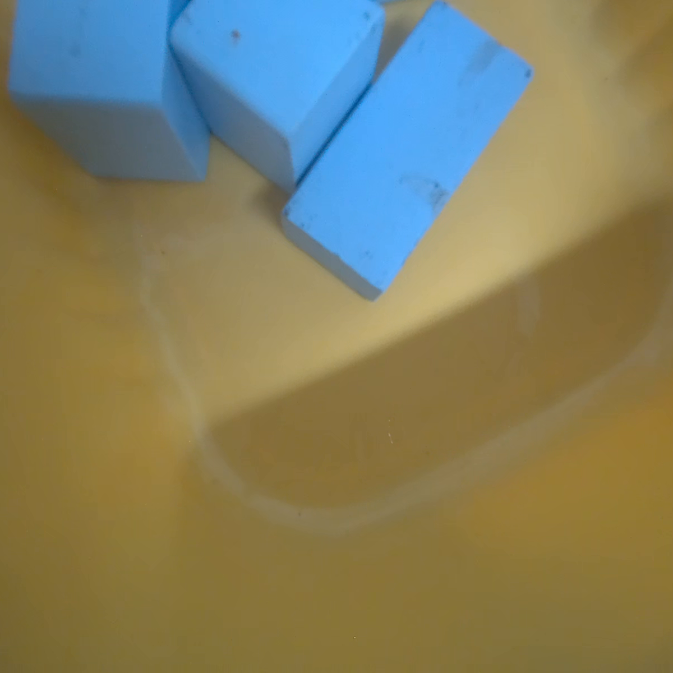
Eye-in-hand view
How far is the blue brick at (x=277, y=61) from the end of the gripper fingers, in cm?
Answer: 10.2 centimeters in a straight line.
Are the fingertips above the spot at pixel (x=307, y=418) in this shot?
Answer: No.
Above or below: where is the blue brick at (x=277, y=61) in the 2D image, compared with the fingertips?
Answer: In the 2D image, the blue brick at (x=277, y=61) is above the fingertips.
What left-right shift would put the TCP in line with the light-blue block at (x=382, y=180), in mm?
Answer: Around 16 millimeters right.
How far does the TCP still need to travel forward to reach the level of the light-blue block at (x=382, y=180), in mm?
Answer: 28 millimeters from the fingertips.
